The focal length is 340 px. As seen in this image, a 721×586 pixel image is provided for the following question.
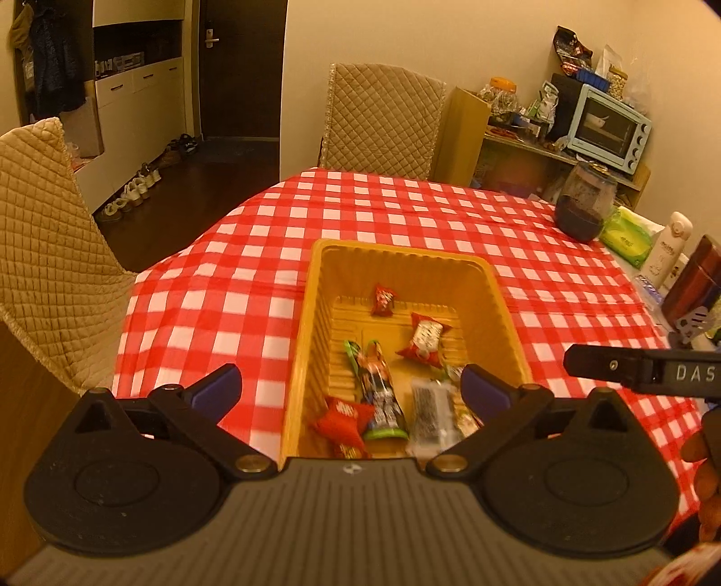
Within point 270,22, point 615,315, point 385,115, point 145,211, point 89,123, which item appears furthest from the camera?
point 270,22

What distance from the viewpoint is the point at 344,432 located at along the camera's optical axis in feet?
0.793

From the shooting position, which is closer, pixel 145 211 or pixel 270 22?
pixel 145 211

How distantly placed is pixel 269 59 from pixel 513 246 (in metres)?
2.840

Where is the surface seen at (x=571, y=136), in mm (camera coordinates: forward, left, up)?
(1049, -895, 600)

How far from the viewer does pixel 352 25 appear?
1.077 metres

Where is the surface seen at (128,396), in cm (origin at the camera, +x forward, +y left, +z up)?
(30.9, 25.6, -12.8)

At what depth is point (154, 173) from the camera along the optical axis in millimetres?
2116

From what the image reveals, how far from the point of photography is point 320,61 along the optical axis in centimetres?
118.6

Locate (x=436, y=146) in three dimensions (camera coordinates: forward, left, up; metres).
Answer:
(1.445, -0.400, 0.646)

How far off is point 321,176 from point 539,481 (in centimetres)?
69.1

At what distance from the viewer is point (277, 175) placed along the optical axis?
235.9cm

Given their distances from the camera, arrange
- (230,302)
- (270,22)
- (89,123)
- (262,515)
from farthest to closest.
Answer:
(270,22), (89,123), (230,302), (262,515)

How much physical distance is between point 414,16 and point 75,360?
1.654 m

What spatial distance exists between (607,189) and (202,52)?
3273 millimetres

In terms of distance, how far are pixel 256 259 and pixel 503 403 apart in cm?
40.7

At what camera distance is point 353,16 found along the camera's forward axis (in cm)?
105.2

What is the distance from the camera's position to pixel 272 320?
14.90 inches

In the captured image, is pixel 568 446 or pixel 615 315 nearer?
pixel 568 446

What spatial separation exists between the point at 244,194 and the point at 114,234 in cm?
90.5

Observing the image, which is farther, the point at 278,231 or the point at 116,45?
the point at 116,45

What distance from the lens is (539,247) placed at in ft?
1.891

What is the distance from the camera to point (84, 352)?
2.098ft
